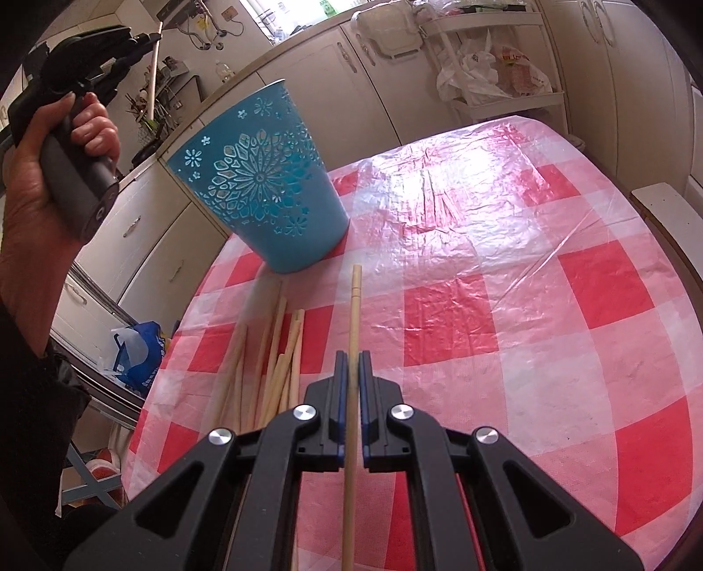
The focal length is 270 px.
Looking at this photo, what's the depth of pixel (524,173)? Roughly 196 mm.
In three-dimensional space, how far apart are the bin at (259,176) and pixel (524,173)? Roughly 231 mm.
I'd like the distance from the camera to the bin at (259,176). Roughly 179 mm.
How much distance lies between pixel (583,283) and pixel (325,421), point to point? Roughly 158 mm.
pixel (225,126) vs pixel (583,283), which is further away Pixel (225,126).
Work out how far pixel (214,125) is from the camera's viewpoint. Roughly 138 mm.
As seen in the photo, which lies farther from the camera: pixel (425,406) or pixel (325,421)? Pixel (425,406).
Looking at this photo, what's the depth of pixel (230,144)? Roughly 154 mm.
